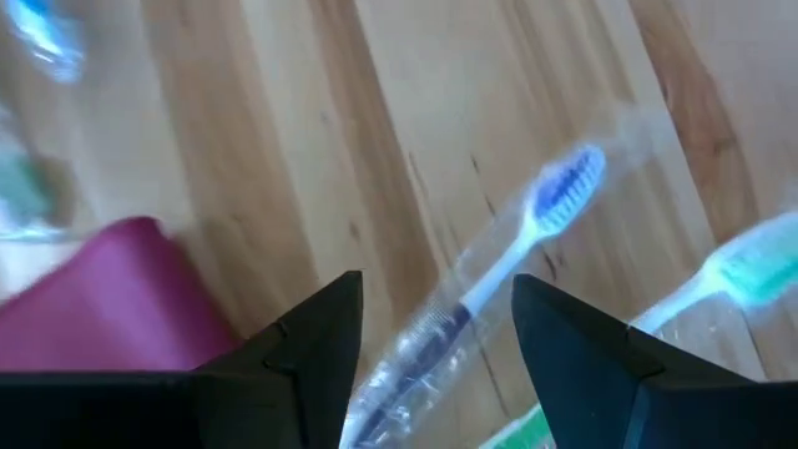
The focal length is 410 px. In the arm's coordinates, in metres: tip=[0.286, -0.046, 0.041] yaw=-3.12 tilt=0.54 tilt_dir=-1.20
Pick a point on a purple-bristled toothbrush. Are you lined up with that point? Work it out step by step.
Purple-bristled toothbrush: pixel (569, 181)
Spot straight below the gripper: (450, 296)
Gap right in the image ≈ 0.041 m
Gap up in the image ≈ 0.037 m
Image right, in the arm's axes = (cos(yaw), sin(yaw)) = (cos(-3.12), sin(-3.12)) = (-1.000, -0.022)
Image up, in the arm's axes = (-sin(yaw), cos(yaw)) = (0.022, -1.000)
Move = gap right · image right + gap up · image up = 0.041 · (-1.000, -0.022) + 0.037 · (0.022, -1.000) = (-0.040, -0.038) m
Goal = tip + move = (0.286, -0.046) + (-0.040, -0.038) = (0.246, -0.084) m
Length of the move = √((-0.040)² + (-0.038)²) = 0.055 m
Lined up (within 0.02 m)? 0.055 ≥ 0.02, so no
